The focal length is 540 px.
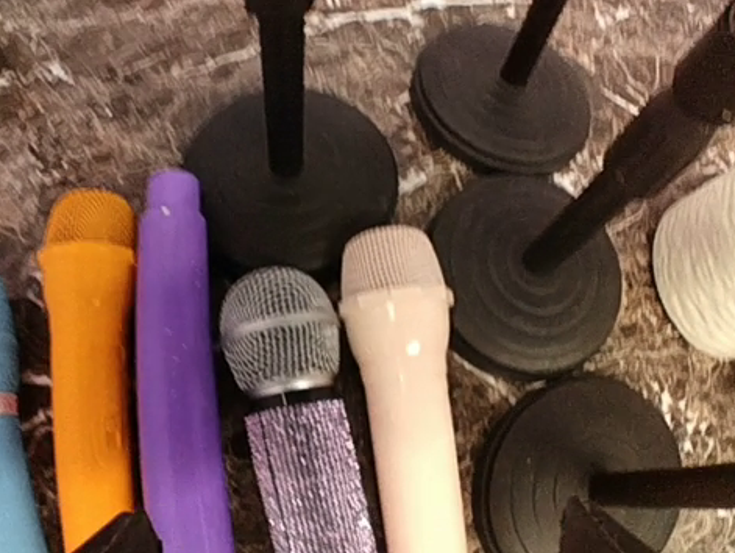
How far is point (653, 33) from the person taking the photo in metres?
0.355

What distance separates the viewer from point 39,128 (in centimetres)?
26.9

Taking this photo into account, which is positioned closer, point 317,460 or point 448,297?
point 317,460

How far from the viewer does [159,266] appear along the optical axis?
20.8 cm

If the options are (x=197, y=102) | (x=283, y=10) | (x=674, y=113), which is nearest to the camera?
(x=674, y=113)

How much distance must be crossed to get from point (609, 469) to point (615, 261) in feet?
0.348

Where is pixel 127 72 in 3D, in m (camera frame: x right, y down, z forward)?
(-0.146, -0.124, 0.288)

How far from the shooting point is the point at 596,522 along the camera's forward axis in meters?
0.081

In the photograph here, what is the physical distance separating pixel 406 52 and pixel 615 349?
21.3 centimetres

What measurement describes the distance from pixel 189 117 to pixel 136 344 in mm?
140

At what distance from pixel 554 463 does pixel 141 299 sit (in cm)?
19.1

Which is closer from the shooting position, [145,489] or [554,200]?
[145,489]

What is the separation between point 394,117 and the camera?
0.294m

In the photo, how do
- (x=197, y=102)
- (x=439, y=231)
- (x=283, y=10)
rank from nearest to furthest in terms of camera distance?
(x=283, y=10) → (x=439, y=231) → (x=197, y=102)

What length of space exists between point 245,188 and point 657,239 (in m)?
0.228

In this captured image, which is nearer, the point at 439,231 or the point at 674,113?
the point at 674,113

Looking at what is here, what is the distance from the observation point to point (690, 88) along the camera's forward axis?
0.118m

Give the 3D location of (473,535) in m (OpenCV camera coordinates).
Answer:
(0.049, 0.118, 0.224)

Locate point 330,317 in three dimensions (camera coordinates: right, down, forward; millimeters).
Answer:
(-15, 16, 212)

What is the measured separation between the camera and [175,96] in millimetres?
285

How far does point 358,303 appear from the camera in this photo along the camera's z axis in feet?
0.698

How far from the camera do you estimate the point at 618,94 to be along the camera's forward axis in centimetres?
32.4

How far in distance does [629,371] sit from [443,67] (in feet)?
0.642
